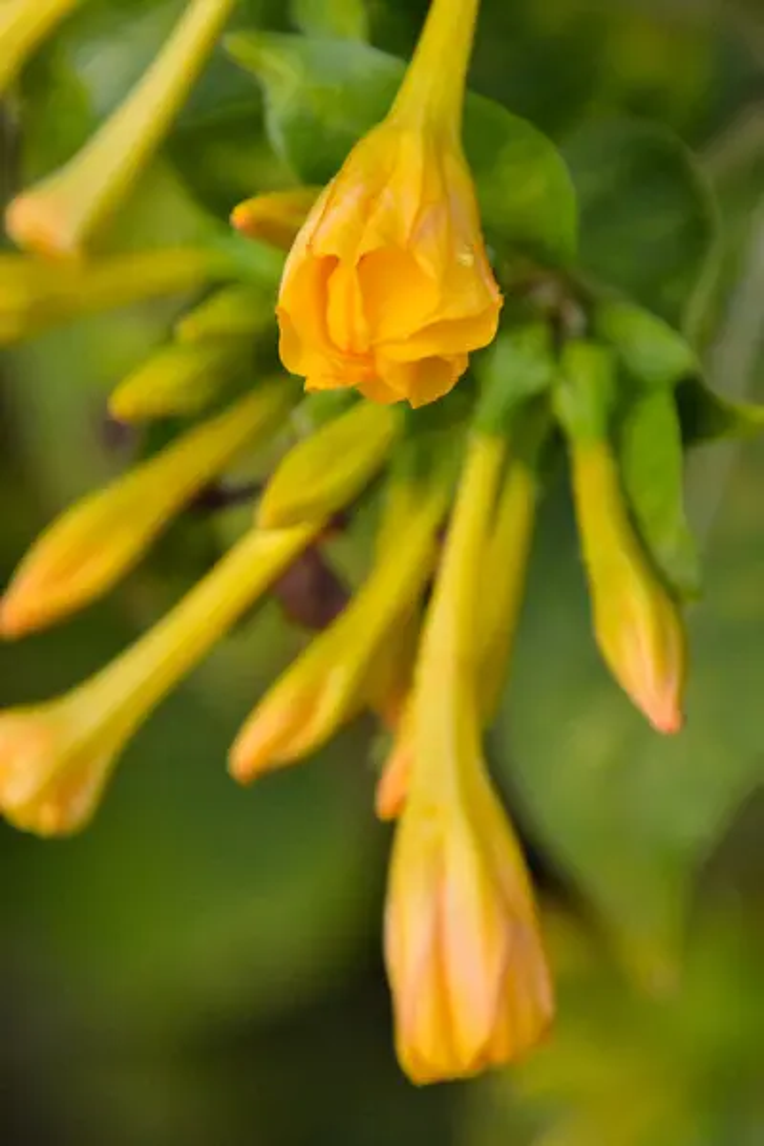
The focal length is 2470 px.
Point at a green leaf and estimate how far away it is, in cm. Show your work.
Pixel: (363, 98)
Opposite edges: (226, 44), (573, 212)
Apparent span = √((573 - 226)² + (212 - 44)²) = 386 px
Actual span ≈ 2.5 cm
Distance = focal length × actual span / apparent span = 2470 × 2.5 / 386 = 16.0 cm
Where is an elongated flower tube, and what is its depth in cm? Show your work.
Pixel: (461, 845)
Opposite edges: (461, 1074), (472, 444)
Apparent span = √((472 - 461)² + (1074 - 444)²) = 630 px
Actual span ≈ 4.1 cm
Distance = focal length × actual span / apparent span = 2470 × 4.1 / 630 = 16.1 cm
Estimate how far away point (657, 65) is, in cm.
20.0
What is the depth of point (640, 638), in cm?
16.5
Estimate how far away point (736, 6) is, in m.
0.211
